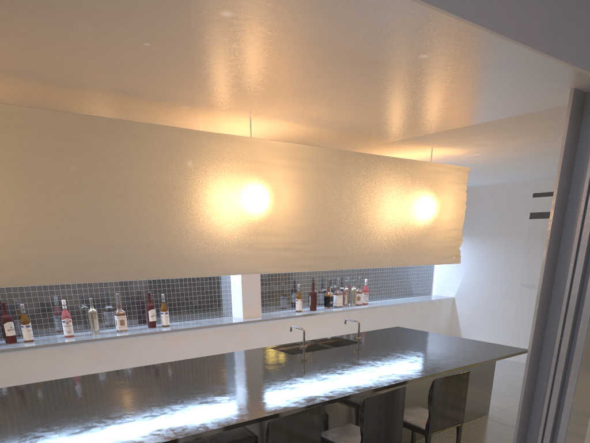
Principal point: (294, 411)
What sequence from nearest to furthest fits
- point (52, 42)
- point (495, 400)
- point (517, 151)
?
point (52, 42)
point (517, 151)
point (495, 400)

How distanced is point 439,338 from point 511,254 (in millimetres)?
1410

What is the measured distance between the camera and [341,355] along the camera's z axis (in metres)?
2.14

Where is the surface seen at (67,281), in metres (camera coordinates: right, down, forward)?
(-0.62, -0.36, 1.30)

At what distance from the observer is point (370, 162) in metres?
1.81

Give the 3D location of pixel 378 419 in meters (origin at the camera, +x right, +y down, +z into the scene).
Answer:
(0.26, 0.02, 1.48)

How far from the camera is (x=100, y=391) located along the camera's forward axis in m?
1.63

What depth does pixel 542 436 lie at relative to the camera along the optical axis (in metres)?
1.50

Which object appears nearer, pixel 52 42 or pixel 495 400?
pixel 52 42

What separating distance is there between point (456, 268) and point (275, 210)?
258 centimetres

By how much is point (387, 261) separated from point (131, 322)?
4.61ft

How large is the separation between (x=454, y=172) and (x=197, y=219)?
1.28 metres

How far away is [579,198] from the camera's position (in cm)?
134

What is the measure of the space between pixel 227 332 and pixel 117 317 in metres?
0.60

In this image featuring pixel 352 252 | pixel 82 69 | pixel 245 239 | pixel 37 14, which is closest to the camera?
pixel 37 14

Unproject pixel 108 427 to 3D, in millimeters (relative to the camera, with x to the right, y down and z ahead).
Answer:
(-520, 41, 1323)

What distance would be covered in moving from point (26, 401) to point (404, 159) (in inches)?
65.9

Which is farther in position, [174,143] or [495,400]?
[495,400]

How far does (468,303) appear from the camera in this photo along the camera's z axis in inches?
148

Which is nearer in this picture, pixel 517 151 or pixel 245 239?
pixel 245 239

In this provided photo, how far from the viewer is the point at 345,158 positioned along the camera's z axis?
1.74 metres

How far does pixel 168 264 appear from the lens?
1450 mm

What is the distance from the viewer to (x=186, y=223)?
1452mm
